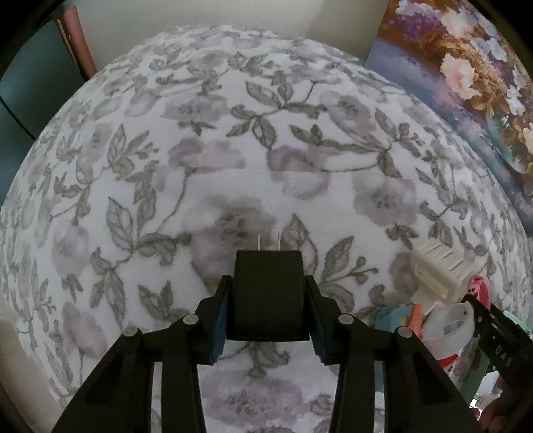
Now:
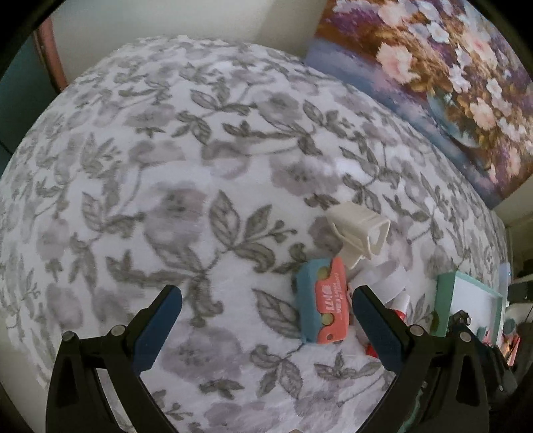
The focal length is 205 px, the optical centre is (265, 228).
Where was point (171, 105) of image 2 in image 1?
[222, 97]
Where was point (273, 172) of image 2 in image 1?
[356, 195]
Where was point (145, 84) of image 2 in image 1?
[188, 72]
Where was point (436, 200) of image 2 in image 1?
[492, 230]
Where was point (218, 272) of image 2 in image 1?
hidden
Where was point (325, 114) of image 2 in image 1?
[398, 127]
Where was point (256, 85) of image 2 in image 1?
[321, 84]
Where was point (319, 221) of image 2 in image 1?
[400, 258]
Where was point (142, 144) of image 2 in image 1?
[187, 142]
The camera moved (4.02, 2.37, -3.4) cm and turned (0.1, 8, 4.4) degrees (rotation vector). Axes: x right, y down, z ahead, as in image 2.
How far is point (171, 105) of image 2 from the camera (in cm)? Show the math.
In image 1: (222, 97)
Lens distortion: too large to triangulate
Depth by eye ≈ 20.9 cm
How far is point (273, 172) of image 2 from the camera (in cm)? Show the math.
In image 1: (356, 195)
Lens distortion: too large to triangulate
Depth by eye ≈ 19.4 cm
